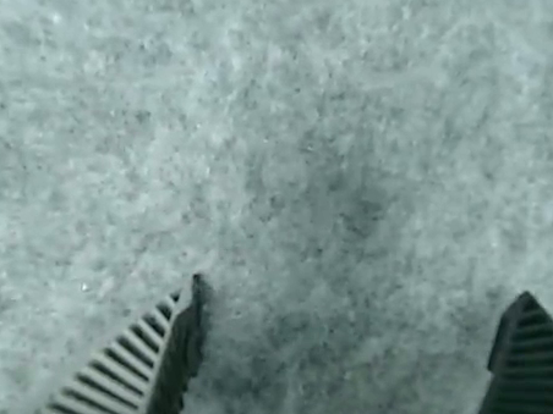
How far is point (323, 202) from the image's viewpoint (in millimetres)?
130

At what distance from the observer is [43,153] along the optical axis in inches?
4.36

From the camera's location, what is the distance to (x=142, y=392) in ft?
0.311

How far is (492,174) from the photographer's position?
140 millimetres

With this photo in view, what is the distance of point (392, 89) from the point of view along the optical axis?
0.425 ft

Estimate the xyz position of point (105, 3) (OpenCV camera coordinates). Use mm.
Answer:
(-34, -40, 109)

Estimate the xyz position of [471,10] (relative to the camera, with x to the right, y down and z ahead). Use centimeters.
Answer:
(4.4, -4.4, 13.1)

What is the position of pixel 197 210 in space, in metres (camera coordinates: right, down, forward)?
(-0.017, 0.001, 0.122)

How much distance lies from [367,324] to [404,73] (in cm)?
6.1

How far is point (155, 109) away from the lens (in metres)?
0.115

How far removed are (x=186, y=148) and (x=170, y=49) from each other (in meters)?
0.020

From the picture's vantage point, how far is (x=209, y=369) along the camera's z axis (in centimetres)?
13.1

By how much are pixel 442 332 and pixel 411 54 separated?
0.070 m

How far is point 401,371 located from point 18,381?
0.093 m

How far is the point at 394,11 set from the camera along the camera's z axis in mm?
126

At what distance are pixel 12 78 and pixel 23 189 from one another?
0.86 inches

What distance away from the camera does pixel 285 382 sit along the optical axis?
137 millimetres

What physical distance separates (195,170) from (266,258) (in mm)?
27
